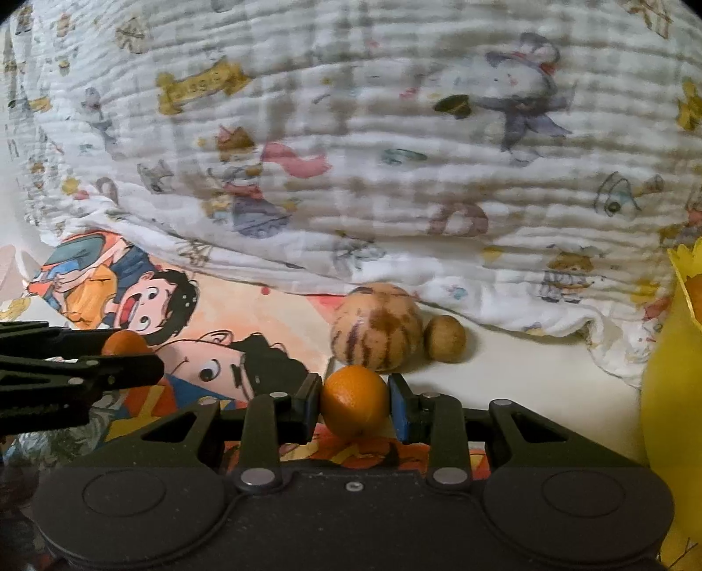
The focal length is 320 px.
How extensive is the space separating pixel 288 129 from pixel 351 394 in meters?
0.144

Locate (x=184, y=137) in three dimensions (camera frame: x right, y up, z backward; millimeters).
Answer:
(-113, 109, -175)

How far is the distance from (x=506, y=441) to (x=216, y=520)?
6.3 cm

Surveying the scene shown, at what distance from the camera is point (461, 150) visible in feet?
0.502

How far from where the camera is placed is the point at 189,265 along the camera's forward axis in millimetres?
236

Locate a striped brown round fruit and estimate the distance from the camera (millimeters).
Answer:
(376,327), 167 millimeters

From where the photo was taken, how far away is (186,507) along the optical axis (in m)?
0.042

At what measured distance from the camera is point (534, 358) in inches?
7.49

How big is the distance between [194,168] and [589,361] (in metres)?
0.302

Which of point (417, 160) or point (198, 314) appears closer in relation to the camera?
point (417, 160)

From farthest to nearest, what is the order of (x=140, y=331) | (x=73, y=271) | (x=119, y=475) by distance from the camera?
(x=73, y=271)
(x=140, y=331)
(x=119, y=475)

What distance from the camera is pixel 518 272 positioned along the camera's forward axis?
0.647 ft

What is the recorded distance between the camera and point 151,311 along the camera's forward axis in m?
0.220

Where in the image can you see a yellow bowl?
(671, 387)

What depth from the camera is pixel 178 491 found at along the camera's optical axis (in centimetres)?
4.5

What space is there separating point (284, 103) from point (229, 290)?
0.140 m

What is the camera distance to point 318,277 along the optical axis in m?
0.227

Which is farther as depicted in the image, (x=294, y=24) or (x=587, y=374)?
(x=587, y=374)

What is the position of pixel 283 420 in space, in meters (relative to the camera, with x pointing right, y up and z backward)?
(-0.024, -0.038, -0.101)
